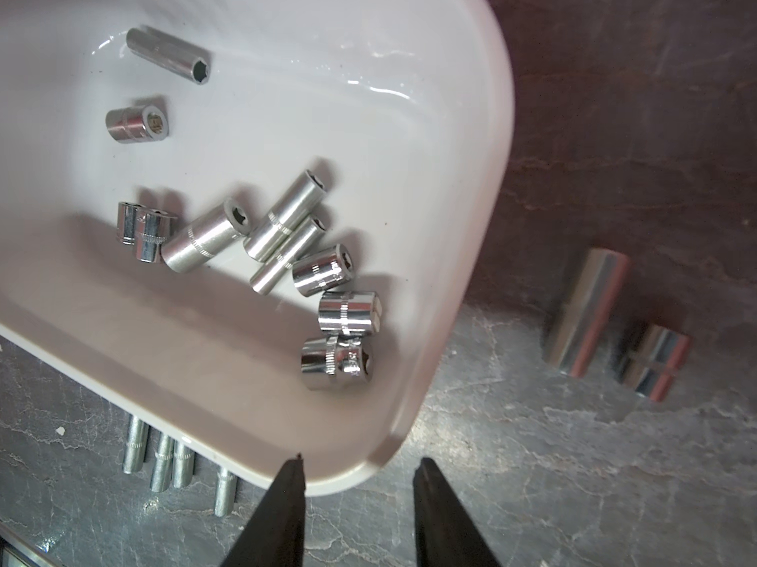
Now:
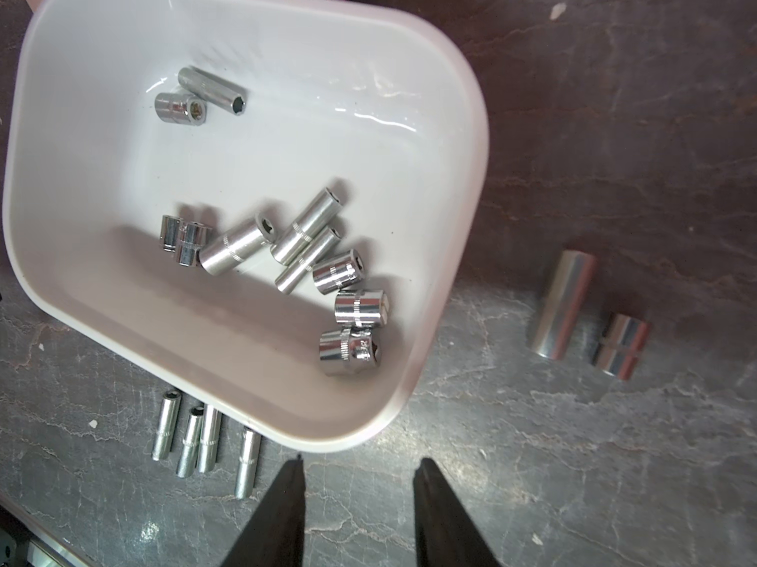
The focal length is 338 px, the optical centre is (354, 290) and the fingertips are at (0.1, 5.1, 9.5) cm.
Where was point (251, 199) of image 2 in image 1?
[221, 184]
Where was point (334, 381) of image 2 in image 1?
[318, 396]
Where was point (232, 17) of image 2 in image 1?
out of view
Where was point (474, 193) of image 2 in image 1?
[494, 176]
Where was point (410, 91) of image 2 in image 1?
[408, 50]
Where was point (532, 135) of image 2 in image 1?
[556, 105]
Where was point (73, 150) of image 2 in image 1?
[4, 125]
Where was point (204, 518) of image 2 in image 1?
[183, 532]
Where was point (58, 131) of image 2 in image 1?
out of view
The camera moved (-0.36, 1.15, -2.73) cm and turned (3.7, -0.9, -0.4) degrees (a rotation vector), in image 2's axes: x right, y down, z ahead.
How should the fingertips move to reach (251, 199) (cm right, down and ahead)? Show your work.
Same point in image 1: (221, 184)
Lens distortion: small
Corrected for the turn = (221, 184) rotated by (-3.7, 0.9, 0.4) degrees = (230, 207)
Shift in x = 230 - 251 = -21 px
Pixels from centre = 230 - 354 = -124 px
Depth = (focal length × move right - pixels from centre × move ahead) / shift = (338 × (-0.36) - (-124) × (-2.73)) / (-21) = (-121.68 - 338.52) / (-21) = -460.2 / (-21) = 21.9 cm
Right of the camera ≈ -6.7 cm
Down from the camera ≈ -5.5 cm
Offset = (right, down, depth) - fingertips = (-6.7, -5.5, 21.9) - (0.1, 5.1, 9.5) = (-6.8, -10.6, 12.4) cm
Would closing now pinch that exact spot? no
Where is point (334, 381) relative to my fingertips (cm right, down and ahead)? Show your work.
Same point in image 1: (318, 396)
Lens distortion: small
Corrected for the turn = (318, 396) rotated by (-3.7, 0.9, 0.4) degrees = (322, 420)
Shift in y = 420 - 381 = 39 px
Pixels from centre = 420 - 290 = 130 px
Depth = (focal length × move down - pixels from centre × move ahead) / shift = (338 × 1.15 - 130 × (-2.73)) / 39 = (388.7 - (-354.9)) / 39 = 743.6 / 39 = 19.1 cm
Right of the camera ≈ -1.1 cm
Down from the camera ≈ 4.8 cm
Offset = (right, down, depth) - fingertips = (-1.1, 4.8, 19.1) - (0.1, 5.1, 9.5) = (-1.2, -0.3, 9.6) cm
Would closing now pinch that exact spot? no
